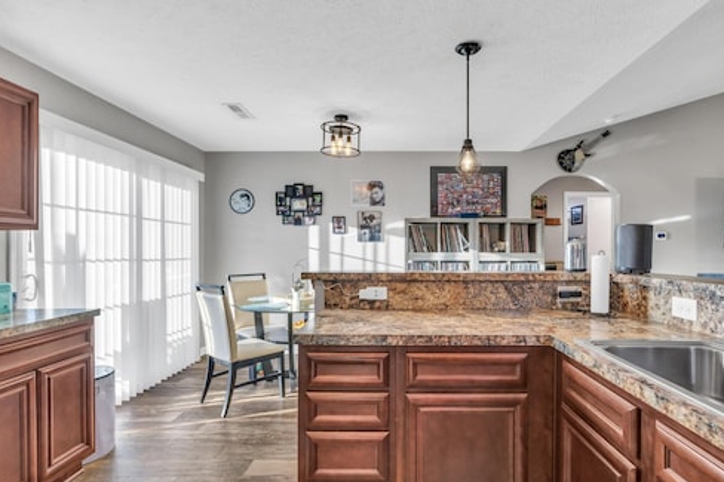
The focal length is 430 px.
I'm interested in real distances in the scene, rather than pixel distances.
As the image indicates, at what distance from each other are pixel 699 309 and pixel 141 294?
393 centimetres

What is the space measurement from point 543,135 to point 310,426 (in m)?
3.73

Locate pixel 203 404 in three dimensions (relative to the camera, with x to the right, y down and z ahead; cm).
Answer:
(-121, 127, 343)

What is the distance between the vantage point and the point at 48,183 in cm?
285

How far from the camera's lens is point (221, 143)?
4.73m

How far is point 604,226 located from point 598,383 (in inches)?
276

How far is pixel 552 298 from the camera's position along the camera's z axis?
2160mm

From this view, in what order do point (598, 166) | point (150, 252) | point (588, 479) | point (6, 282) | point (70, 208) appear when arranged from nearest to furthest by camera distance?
1. point (588, 479)
2. point (6, 282)
3. point (70, 208)
4. point (150, 252)
5. point (598, 166)

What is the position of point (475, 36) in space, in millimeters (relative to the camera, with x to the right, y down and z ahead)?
(595, -1058, 2192)

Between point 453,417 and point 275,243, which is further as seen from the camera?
point 275,243

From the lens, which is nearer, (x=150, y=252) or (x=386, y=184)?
(x=150, y=252)

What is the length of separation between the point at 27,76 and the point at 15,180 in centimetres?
77

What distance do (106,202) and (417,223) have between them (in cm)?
305

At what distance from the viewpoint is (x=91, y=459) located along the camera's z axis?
256 cm

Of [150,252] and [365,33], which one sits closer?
[365,33]

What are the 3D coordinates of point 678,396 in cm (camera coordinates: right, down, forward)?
(72, 35, 91)

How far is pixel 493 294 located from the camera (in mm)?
2176

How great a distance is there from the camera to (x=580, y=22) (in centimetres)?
203

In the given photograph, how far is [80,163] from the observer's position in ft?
10.3

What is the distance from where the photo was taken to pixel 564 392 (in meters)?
1.49

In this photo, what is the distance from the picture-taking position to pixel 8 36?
7.71 feet

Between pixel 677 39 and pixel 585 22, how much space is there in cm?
69

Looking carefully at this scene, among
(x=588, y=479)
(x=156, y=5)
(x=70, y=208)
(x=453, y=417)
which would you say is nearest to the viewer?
(x=588, y=479)
